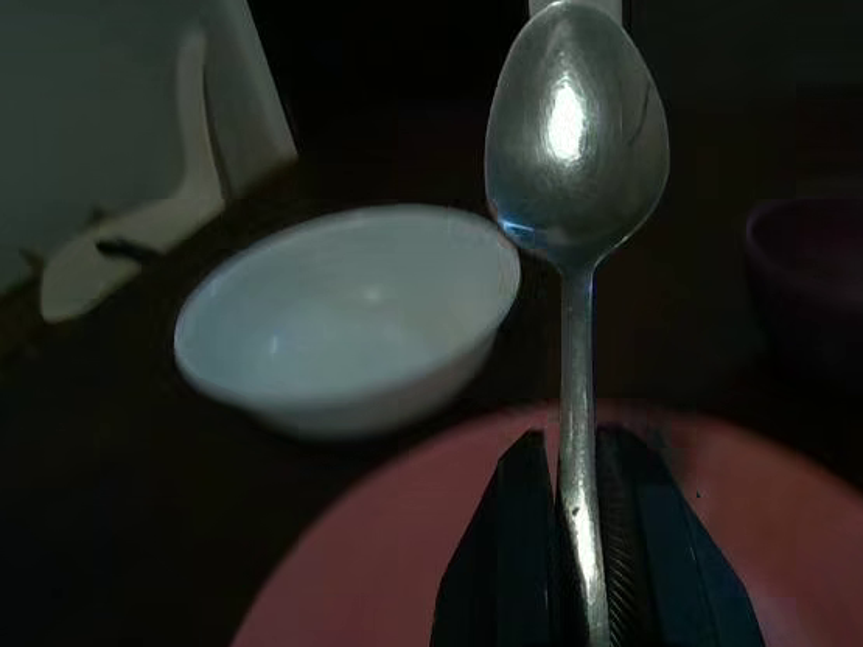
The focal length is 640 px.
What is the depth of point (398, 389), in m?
0.239
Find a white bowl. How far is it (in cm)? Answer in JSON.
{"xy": [344, 327], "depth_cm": 31.7}
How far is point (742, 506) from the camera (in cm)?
19.4
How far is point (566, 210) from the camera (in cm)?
12.2
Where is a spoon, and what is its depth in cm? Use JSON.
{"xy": [576, 151], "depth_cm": 12.1}
